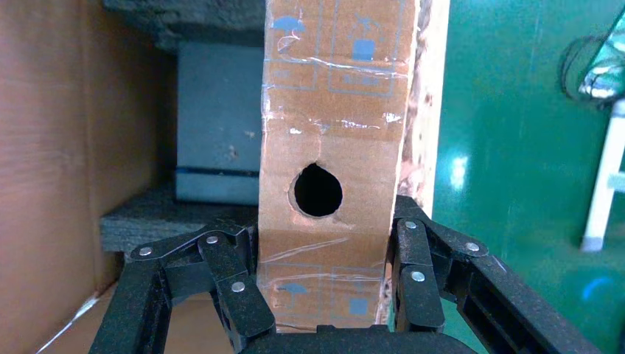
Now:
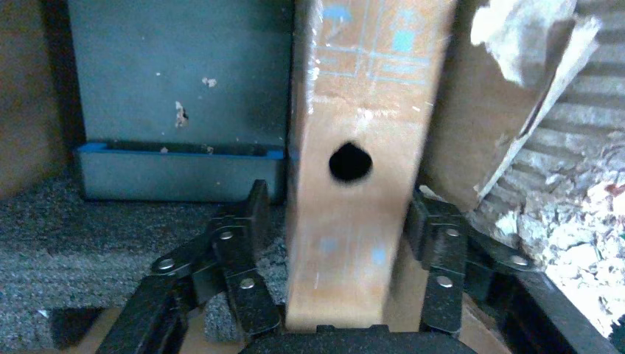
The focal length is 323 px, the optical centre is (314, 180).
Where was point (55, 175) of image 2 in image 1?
[153, 188]
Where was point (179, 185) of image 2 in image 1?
[229, 194]
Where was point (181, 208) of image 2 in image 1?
[230, 207]
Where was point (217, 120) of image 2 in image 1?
[253, 156]
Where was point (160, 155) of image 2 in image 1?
[218, 176]
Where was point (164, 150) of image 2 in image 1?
[221, 173]
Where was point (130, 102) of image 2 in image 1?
[204, 144]
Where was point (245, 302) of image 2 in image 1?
on the gripper
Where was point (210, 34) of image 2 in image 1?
[253, 107]
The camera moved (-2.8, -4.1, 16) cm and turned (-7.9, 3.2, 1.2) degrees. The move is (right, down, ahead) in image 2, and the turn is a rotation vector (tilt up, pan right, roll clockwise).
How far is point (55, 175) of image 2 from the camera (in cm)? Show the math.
Same point in image 1: (153, 188)
Lens distortion: small
Corrected for the turn = (153, 188) rotated by (7.9, -3.2, -1.2) degrees = (129, 147)
Disparity in x = 129 - 55 = 74 px
Pixels from centre = 129 - 314 = -185 px
Depth = (focal length * move right - pixels from centre * move ahead) / disparity = (323 * (-2.8) - (-185) * 16) / 74 = (-904.4 - (-2960)) / 74 = 2055.6 / 74 = 27.8 cm
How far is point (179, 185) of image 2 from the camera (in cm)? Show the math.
Same point in image 1: (229, 194)
Lens distortion: small
Corrected for the turn = (229, 194) rotated by (7.9, -3.2, -1.2) degrees = (209, 151)
Disparity in y = 151 - 185 = -34 px
Pixels from centre = 151 - 180 = -29 px
Depth = (focal length * move down - pixels from centre * move ahead) / disparity = (323 * (-4.1) - (-29) * 16) / (-34) = (-1324.3 - (-464)) / (-34) = -860.3 / (-34) = 25.3 cm
